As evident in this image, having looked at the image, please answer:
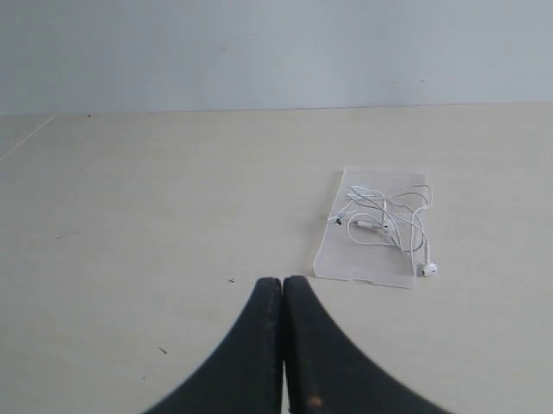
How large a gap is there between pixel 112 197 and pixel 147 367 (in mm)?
341

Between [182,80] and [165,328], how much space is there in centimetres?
50.1

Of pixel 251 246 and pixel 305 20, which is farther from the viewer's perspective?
pixel 305 20

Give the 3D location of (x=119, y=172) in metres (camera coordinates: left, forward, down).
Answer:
(0.280, 0.770, -0.032)

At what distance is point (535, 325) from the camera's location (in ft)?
1.27

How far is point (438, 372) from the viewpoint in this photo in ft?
1.24

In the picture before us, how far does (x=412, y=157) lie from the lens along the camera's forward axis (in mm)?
598

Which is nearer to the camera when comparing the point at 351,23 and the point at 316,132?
the point at 351,23

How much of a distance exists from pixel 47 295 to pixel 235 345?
1.948 feet

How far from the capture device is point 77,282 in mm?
586

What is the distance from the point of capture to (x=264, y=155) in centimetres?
69.3

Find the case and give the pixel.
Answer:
[350, 259]

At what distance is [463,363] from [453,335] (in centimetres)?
2.7

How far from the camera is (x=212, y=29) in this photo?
717 mm

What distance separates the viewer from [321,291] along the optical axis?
471 millimetres

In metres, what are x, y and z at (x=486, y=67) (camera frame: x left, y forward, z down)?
(-0.297, 0.606, -0.173)

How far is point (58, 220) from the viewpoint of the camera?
27.83 inches

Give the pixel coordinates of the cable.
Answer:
(386, 217)
